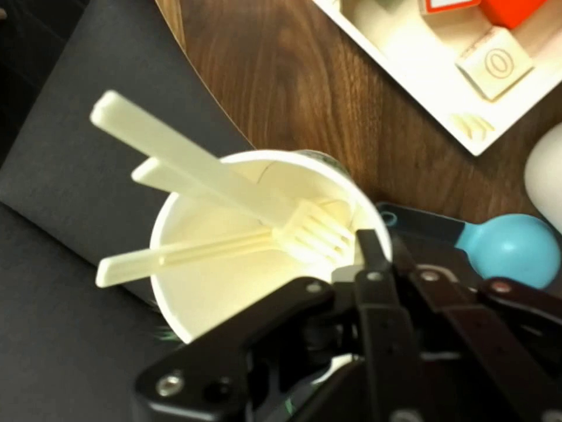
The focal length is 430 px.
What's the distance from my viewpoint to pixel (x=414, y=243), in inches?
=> 13.3
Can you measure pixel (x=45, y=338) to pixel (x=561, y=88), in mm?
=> 1093
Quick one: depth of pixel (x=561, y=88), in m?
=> 0.277
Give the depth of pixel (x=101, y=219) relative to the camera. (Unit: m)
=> 1.110
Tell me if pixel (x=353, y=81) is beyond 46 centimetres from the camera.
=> No.
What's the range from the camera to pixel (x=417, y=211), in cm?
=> 31.7
